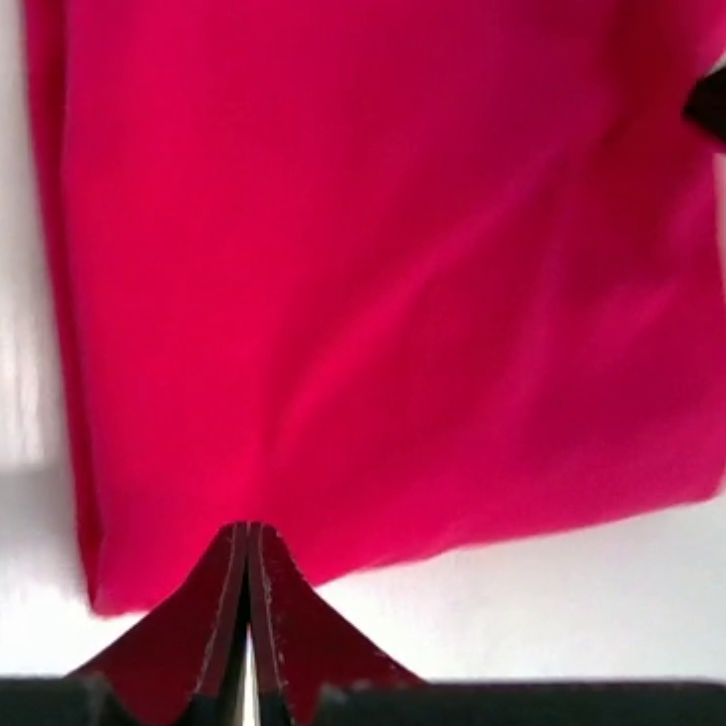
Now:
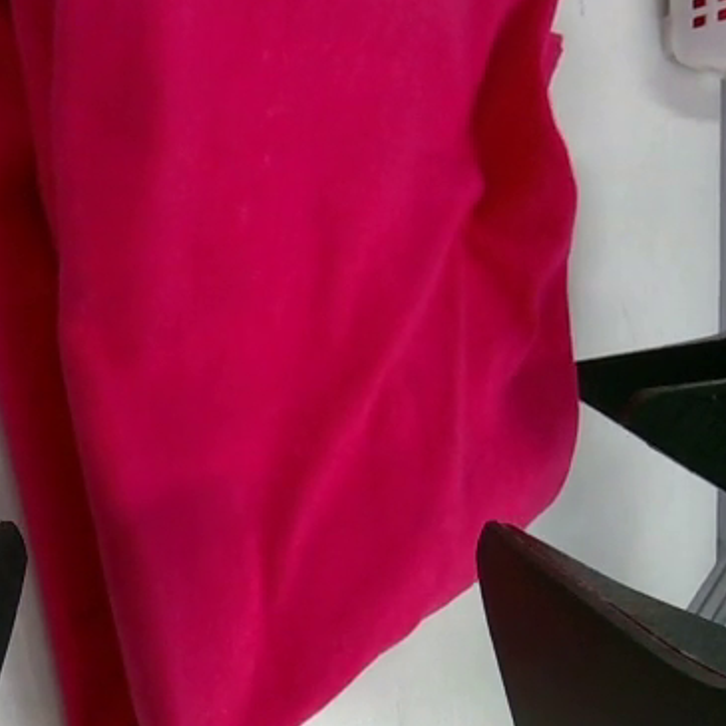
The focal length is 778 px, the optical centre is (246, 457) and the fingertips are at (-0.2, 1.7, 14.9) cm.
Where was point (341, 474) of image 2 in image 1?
[369, 348]
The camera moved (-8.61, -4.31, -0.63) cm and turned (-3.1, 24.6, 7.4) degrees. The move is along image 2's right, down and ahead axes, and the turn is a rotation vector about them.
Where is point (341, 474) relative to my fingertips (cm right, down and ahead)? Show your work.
Same point in image 1: (369, 348)
Lens distortion: small
Without the rotation = (369, 348) rotated by (3.1, -24.6, -7.4) degrees = (10, 307)
Parallax in x = 10 − 341 = -331 px
Pixels from centre = 10 − 246 = -236 px
Depth = (focal length × move right − pixels from centre × move ahead) ÷ parallax = (778 × (-8.61) − (-236) × (-0.63)) ÷ (-331) = (-6698.58 − 148.68) ÷ (-331) = -6847.26 ÷ (-331) = 20.7 cm
Right of the camera = (x − centre x) × depth ÷ focal length = (341 − 246) × 20.7 ÷ 778 = 2.5 cm
Down from the camera = (y − centre y) × depth ÷ focal length = (474 − 457) × 20.7 ÷ 778 = 0.5 cm
Offset = (right, down, depth) − fingertips = (2.5, 0.5, 20.7) − (-0.2, 1.7, 14.9) = (2.7, -1.2, 5.8) cm
Between the fingers? no
